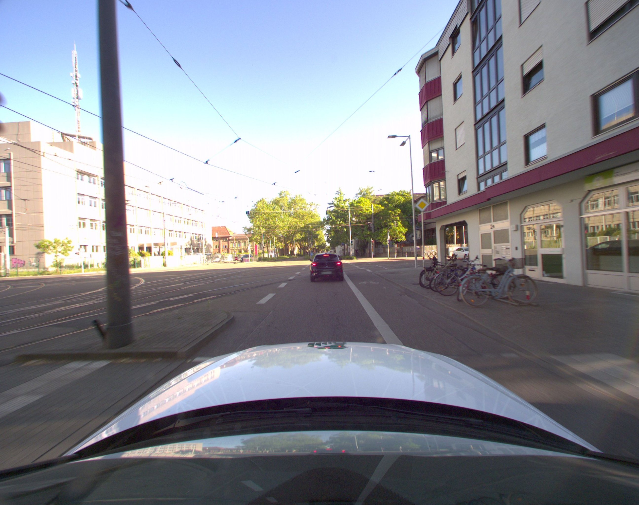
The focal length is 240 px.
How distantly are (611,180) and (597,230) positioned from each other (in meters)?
5.09

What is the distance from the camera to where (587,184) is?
23.5 feet

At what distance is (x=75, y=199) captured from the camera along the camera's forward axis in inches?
1789

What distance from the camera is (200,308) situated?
7.01 m

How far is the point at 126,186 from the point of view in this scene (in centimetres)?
391

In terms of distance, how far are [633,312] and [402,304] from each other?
4314 millimetres

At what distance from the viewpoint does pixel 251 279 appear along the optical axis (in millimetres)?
14571

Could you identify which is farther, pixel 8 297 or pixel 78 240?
pixel 78 240

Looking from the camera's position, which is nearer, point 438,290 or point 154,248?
point 438,290

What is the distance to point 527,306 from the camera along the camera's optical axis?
546 centimetres

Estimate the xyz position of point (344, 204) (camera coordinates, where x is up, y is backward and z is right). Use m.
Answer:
(9.11, -47.06, 4.06)

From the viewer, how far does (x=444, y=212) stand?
564 inches

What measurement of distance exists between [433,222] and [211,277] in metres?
17.5

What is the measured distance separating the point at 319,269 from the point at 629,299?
30.8 feet

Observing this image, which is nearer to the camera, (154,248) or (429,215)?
(429,215)

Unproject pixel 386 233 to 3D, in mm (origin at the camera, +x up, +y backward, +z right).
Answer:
(2994, -42359, 11015)

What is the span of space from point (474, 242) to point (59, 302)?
62.0 ft

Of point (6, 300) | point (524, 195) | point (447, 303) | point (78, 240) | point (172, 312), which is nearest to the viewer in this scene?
point (447, 303)

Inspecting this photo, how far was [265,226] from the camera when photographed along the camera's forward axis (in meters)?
59.1

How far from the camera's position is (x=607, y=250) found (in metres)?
9.50

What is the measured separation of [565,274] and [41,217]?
64.7 m

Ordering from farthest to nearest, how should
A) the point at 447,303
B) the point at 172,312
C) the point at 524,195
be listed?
the point at 524,195 → the point at 172,312 → the point at 447,303

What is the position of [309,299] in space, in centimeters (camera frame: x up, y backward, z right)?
(-153, -770, -48)
